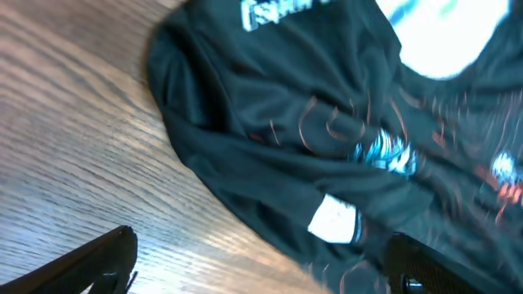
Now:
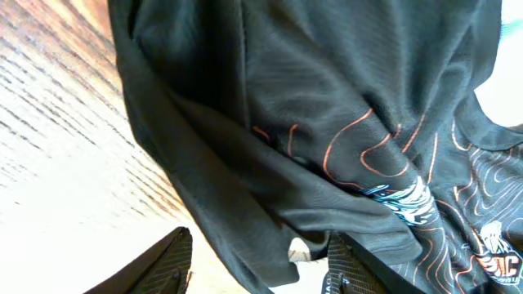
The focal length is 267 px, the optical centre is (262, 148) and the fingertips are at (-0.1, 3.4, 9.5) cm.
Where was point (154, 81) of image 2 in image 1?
[188, 127]
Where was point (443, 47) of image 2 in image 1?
[347, 47]
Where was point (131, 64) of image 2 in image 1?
[173, 122]
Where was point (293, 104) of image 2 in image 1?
[264, 112]
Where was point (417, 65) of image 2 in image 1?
[340, 62]
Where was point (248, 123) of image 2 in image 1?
[244, 134]
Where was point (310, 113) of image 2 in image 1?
[277, 114]
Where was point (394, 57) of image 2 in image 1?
[320, 63]
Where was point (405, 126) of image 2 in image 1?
[356, 101]
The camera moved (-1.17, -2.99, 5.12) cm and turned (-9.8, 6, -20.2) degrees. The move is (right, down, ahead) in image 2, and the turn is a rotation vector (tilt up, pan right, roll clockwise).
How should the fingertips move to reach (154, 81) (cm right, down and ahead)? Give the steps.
Match in image 1: (188, 127)
Lens distortion: small
Corrected for the turn = (188, 127) rotated by (9.8, -6, 20.2) degrees = (175, 48)
Disparity in y = 48 - 81 = -33 px
Pixels from centre = 48 - 148 = -100 px
Depth = (focal length * move down - pixels from centre * move ahead) / disparity = (267 * (-2.99) - (-100) * 5.12) / (-33) = (-798.33 - (-512)) / (-33) = -286.33 / (-33) = 8.7 cm
Right of the camera = (x - centre x) * depth / focal length = (154 - 262) * 8.7 / 267 = -3.5 cm
Down from the camera = (y - centre y) * depth / focal length = (81 - 148) * 8.7 / 267 = -2.2 cm
From the fingertips = (right, down, depth) - fingertips = (-3.5, -2.2, 8.7) - (-0.1, 3.4, 9.5) = (-3.4, -5.6, -0.8) cm
Between the fingers? no
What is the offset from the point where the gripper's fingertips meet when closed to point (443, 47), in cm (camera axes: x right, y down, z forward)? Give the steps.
Match in image 1: (347, 47)
Lens distortion: small
Corrected for the turn = (347, 47) rotated by (9.8, -6, 20.2) degrees = (361, 30)
Disparity in x = 361 - 443 = -82 px
Pixels from centre = 361 - 262 = 99 px
Depth = (focal length * move right - pixels from centre * move ahead) / disparity = (267 * (-1.17) - 99 * 5.12) / (-82) = (-312.39 - 506.88) / (-82) = -819.27 / (-82) = 10.0 cm
Right of the camera = (x - centre x) * depth / focal length = (443 - 262) * 10.0 / 267 = 6.8 cm
Down from the camera = (y - centre y) * depth / focal length = (47 - 148) * 10.0 / 267 = -3.8 cm
From the fingertips = (right, down, depth) - fingertips = (6.8, -3.8, 10.0) - (-0.1, 3.4, 9.5) = (6.9, -7.2, 0.5) cm
Between the fingers? no
